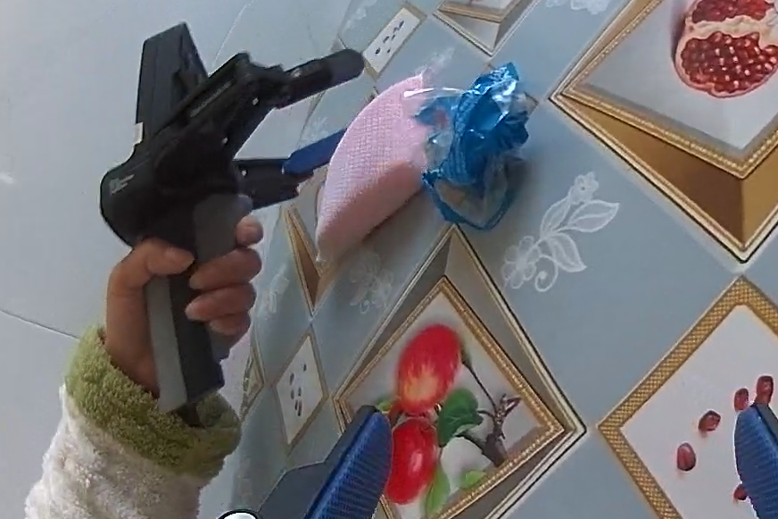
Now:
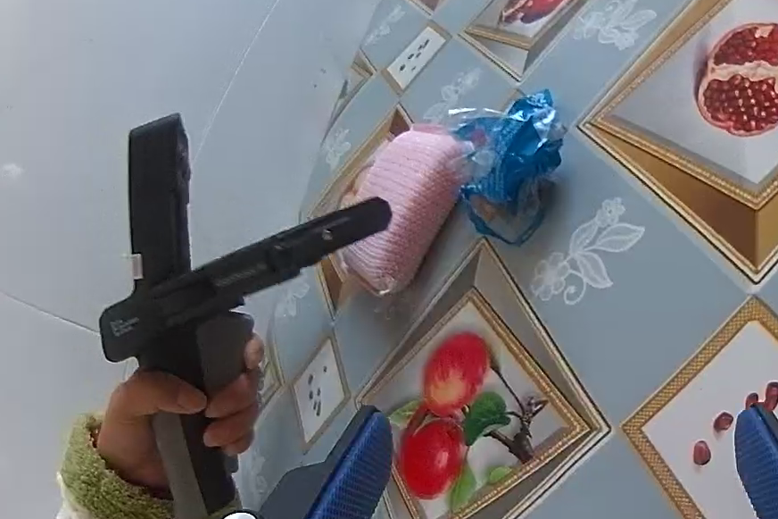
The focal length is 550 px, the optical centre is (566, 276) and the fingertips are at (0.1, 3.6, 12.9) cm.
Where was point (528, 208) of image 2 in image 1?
[495, 190]
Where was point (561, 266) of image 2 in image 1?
[532, 250]
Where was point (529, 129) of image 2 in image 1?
[488, 102]
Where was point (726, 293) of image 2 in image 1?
[710, 274]
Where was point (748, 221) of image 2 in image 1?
[732, 192]
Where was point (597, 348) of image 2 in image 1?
[571, 340]
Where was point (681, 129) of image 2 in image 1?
[658, 95]
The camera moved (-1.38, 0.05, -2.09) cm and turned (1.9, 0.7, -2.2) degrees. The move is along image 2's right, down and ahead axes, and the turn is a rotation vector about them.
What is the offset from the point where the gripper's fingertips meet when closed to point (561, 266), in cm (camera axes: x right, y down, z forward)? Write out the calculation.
Same point in image 1: (532, 250)
Lens distortion: small
With the camera's turn undone = (532, 250) rotated by (-1.9, -0.7, 2.2) degrees = (526, 267)
Parallax in x = 526 − 561 = -35 px
Pixels from centre = 526 − 566 = -40 px
Depth = (focal length × move right − pixels from centre × move ahead) / parallax = (550 × (-1.38) − (-40) × (-2.09)) / (-35) = (-759 − 83.6) / (-35) = -842.6 / (-35) = 24.1 cm
Right of the camera = (x − centre x) × depth / focal length = (561 − 566) × 24.1 / 550 = -0.2 cm
Down from the camera = (y − centre y) × depth / focal length = (266 − 276) × 24.1 / 550 = -0.4 cm
Offset = (right, down, depth) − fingertips = (-0.2, -0.4, 24.1) − (0.1, 3.6, 12.9) = (-0.3, -4.0, 11.2) cm
Would the fingertips close on that exact spot? no
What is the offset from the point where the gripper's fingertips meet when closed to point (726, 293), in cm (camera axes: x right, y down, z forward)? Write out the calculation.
Same point in image 1: (710, 274)
Lens distortion: too large to triangulate
Depth by eye ≈ 18.7 cm
Right of the camera ≈ 5.6 cm
Down from the camera ≈ 0.6 cm
Offset = (right, down, depth) − fingertips = (5.6, 0.6, 18.7) − (0.1, 3.6, 12.9) = (5.5, -3.0, 5.8) cm
Would the fingertips close on that exact spot? no
